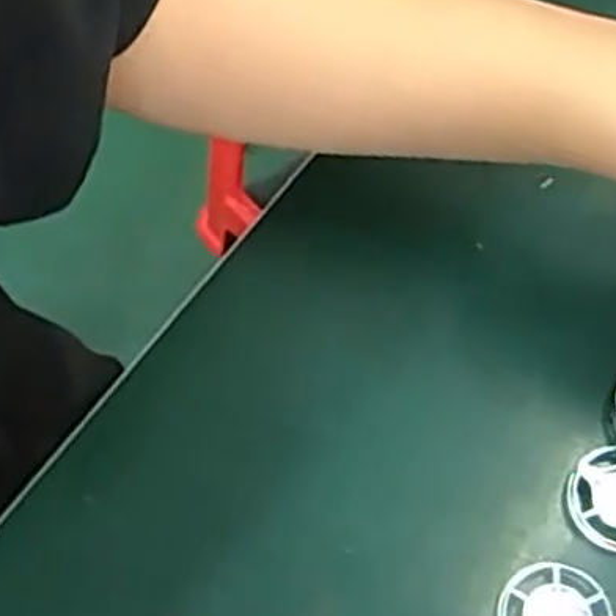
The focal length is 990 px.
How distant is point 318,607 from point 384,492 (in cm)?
5.1

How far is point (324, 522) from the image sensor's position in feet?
1.208

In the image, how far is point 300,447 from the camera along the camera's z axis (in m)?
0.379

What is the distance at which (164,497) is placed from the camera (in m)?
0.371

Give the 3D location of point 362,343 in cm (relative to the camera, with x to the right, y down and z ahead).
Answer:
(2.2, 1.5, 40.1)

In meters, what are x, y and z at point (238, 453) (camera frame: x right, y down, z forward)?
(-0.027, 0.056, 0.376)

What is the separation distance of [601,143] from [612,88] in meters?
0.017

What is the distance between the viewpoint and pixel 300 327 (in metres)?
0.398

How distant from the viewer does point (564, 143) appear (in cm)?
33.6

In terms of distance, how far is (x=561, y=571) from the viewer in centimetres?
35.3

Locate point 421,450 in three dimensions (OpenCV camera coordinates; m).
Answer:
(0.044, 0.056, 0.385)

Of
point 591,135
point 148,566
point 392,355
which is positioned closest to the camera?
point 591,135

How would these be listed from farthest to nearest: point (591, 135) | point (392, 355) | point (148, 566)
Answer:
point (392, 355)
point (148, 566)
point (591, 135)

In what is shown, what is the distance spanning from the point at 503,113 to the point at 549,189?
0.311ft

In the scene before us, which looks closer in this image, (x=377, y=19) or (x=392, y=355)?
(x=377, y=19)

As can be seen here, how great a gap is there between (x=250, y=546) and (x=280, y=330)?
86mm

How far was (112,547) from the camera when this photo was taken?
365 mm

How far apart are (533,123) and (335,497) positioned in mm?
151

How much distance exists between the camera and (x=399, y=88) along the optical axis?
35.4 cm

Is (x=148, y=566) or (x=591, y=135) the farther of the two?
(x=148, y=566)

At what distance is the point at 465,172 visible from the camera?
1.402 ft
